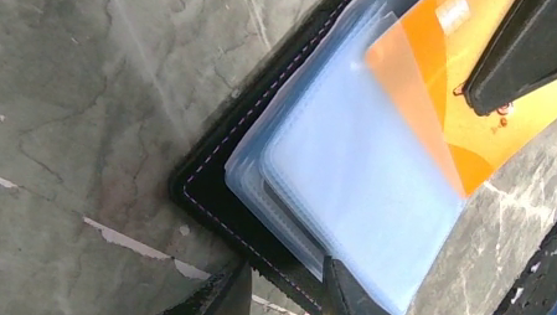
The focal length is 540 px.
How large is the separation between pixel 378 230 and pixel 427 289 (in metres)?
0.075

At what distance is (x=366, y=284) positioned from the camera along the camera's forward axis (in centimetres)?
16.1

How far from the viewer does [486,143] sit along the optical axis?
0.175 metres

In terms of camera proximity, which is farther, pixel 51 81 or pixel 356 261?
pixel 356 261

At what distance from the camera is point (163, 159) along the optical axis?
12.5 centimetres

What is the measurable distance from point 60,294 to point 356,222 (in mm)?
79

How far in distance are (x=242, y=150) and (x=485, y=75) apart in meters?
0.077

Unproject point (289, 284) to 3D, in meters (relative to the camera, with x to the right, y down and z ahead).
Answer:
(0.004, 0.038, 0.159)

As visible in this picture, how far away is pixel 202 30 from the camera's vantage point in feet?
0.393

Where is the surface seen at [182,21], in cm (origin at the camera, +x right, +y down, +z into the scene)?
(-2.0, -2.8, 11.7)

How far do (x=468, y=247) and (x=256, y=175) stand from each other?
0.136 meters

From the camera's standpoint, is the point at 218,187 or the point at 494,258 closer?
the point at 218,187

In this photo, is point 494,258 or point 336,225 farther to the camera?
point 494,258

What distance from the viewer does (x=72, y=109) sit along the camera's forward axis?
0.110 meters

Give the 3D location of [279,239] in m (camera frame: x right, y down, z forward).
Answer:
(0.001, 0.023, 0.144)

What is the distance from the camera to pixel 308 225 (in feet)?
0.459

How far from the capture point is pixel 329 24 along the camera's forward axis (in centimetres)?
13.7

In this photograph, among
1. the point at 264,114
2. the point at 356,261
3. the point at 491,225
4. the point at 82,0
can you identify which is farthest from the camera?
the point at 491,225

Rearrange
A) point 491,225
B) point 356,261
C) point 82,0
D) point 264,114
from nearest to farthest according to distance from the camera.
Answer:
point 82,0, point 264,114, point 356,261, point 491,225

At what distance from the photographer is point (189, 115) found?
0.410 feet

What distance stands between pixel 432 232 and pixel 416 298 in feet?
0.166

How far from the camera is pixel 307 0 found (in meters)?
0.133
